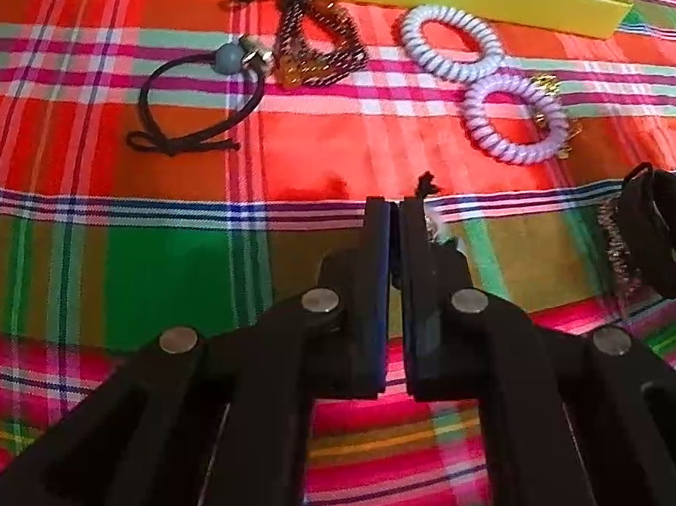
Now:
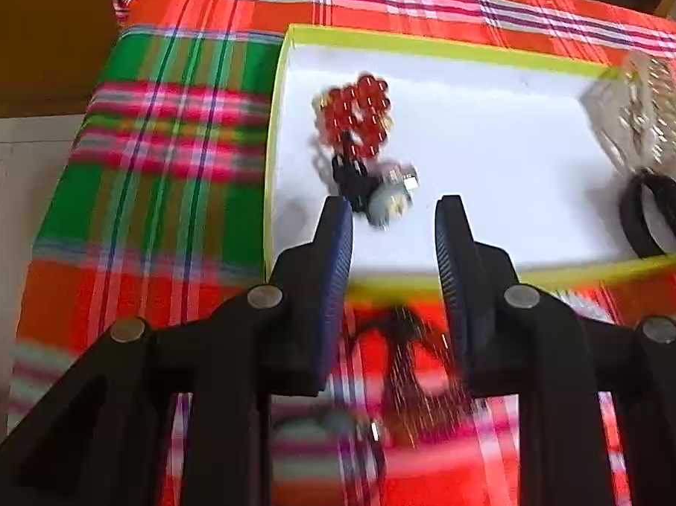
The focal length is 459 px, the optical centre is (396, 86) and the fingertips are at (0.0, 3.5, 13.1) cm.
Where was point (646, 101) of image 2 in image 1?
out of view
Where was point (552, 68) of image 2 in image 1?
out of view
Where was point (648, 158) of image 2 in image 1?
out of view
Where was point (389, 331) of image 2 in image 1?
out of view
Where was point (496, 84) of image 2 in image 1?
out of view
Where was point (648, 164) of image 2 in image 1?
out of view
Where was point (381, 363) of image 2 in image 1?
[274, 21]
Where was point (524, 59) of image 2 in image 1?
out of view
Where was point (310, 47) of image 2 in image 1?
out of view
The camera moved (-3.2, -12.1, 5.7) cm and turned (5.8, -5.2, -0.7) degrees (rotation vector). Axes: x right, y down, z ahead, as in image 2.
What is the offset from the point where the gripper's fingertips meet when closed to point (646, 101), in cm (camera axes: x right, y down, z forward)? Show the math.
In image 1: out of view, so can't triangulate
Depth by eye ≈ 27.9 cm
Right of the camera ≈ 17.0 cm
Down from the camera ≈ 1.0 cm
From the fingertips = (right, down, depth) − fingertips = (17.0, 1.0, 27.9) − (0.0, 3.5, 13.1) = (17.0, -2.5, 14.8) cm
Would closing now pinch that exact spot? no
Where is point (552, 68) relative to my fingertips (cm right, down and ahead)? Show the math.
In image 1: out of view, so can't triangulate
Depth by eye ≈ 30.5 cm
Right of the camera ≈ 10.8 cm
Down from the camera ≈ -1.3 cm
From the fingertips = (right, down, depth) − fingertips = (10.8, -1.3, 30.5) − (0.0, 3.5, 13.1) = (10.8, -4.8, 17.4) cm
Would closing now pinch that exact spot? no
